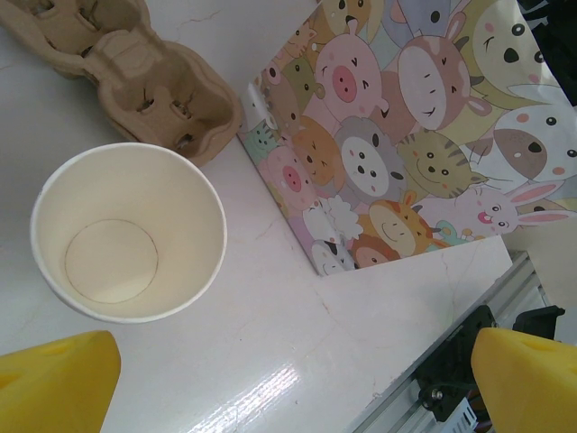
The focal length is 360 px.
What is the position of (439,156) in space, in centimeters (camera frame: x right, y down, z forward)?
(9.4, -3.7, 22.0)

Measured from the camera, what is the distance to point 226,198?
0.360 metres

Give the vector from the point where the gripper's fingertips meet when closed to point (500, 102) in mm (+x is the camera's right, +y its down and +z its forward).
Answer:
(107, -93, 86)

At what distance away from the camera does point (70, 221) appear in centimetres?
21.3

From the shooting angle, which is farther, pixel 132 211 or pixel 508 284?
pixel 508 284

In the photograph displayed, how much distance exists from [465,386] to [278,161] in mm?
371

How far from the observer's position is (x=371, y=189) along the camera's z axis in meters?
0.274

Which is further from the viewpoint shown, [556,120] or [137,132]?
[137,132]

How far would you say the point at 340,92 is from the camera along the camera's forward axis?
0.255 m

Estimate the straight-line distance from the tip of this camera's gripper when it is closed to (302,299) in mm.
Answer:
288

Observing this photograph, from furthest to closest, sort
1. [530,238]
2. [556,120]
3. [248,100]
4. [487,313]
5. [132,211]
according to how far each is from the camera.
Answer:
[530,238] > [487,313] > [248,100] > [132,211] > [556,120]

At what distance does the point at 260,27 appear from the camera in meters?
0.449

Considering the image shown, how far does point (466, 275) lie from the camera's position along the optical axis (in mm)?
550

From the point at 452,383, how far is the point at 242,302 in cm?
29.8

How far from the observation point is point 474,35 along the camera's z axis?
0.573ft

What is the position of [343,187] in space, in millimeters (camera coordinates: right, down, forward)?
(46, -24, 296)

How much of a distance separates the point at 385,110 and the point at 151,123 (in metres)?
0.211

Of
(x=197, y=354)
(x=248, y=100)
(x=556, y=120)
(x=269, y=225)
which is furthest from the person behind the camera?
(x=269, y=225)

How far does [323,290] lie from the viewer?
0.394m

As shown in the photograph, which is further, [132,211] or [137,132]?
[137,132]

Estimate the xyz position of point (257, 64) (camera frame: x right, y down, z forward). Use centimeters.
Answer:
(-3.8, -18.4, 42.9)

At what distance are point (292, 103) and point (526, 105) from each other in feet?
0.574

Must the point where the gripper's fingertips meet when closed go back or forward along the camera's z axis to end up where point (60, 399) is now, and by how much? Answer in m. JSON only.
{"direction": "back", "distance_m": 0.021}

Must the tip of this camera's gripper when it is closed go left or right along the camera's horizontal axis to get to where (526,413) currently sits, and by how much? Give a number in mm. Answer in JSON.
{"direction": "right", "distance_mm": 48}

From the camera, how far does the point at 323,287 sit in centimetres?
39.5

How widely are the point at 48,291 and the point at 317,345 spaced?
25.0 cm

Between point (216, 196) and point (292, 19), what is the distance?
1.297 ft
